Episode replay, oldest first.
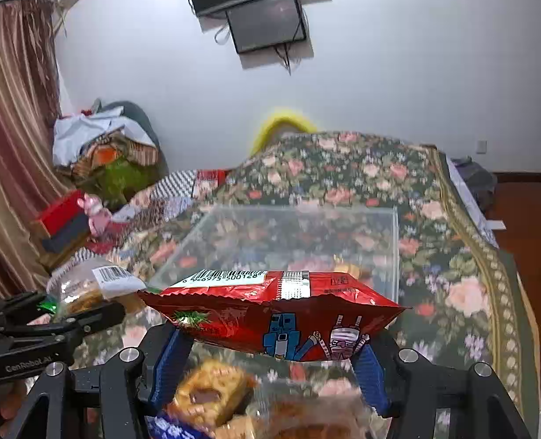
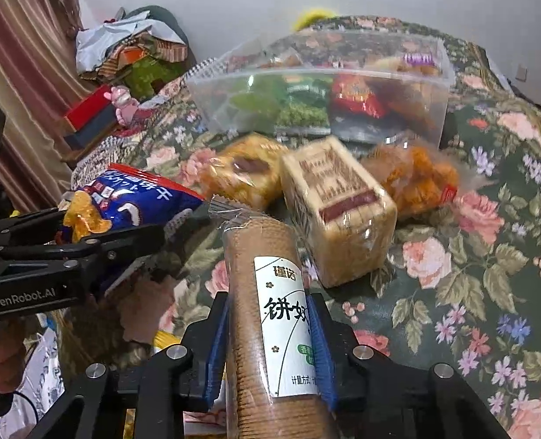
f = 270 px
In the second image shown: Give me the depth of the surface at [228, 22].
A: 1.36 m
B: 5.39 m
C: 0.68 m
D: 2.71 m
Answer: A
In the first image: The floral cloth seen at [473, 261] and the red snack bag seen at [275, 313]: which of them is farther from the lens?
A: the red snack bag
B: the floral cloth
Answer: B
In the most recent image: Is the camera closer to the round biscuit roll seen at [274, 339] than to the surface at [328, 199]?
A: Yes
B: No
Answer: A
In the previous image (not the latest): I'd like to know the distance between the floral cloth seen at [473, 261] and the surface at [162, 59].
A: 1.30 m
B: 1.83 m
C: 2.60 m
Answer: B
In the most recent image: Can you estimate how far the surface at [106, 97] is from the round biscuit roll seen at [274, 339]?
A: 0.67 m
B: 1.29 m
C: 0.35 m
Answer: B
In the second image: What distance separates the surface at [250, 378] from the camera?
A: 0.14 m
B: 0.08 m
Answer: B
